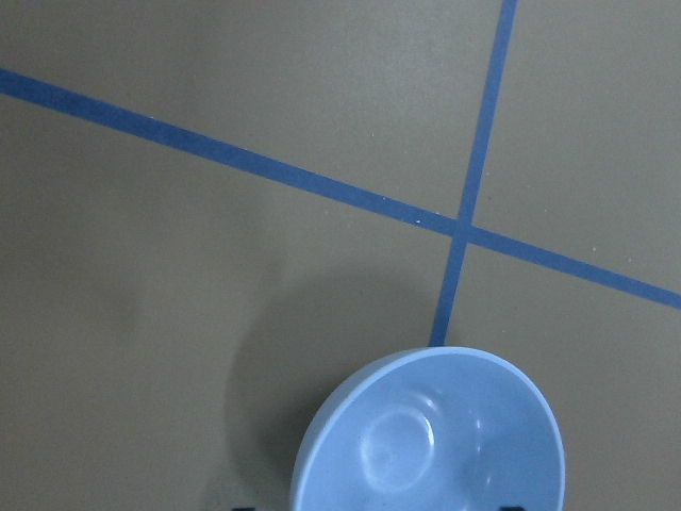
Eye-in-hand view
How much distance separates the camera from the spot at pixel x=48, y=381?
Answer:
about 211 millimeters
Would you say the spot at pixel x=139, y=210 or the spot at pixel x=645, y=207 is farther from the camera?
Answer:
the spot at pixel x=645, y=207
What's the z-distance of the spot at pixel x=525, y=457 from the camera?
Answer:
about 244 millimeters
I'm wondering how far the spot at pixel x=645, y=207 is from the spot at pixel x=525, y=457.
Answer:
about 195 millimeters
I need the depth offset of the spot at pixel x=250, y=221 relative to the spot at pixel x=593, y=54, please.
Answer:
about -72 millimeters
